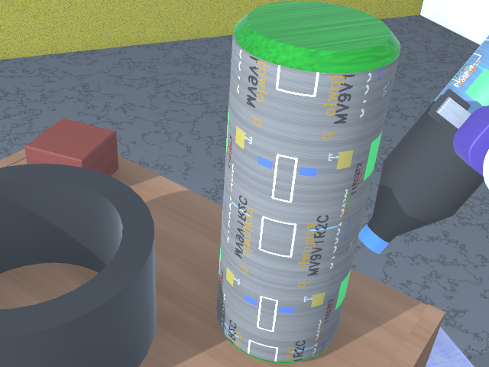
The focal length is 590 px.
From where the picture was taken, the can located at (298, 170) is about 186 mm away.
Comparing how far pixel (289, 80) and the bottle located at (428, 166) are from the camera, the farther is the bottle located at (428, 166).
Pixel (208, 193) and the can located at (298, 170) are 2128 mm apart.
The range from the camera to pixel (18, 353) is 189 mm.
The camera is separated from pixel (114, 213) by 245 mm.
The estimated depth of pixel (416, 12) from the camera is 4324 mm.
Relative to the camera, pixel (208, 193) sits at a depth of 2308 mm.
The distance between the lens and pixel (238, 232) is 212 mm.
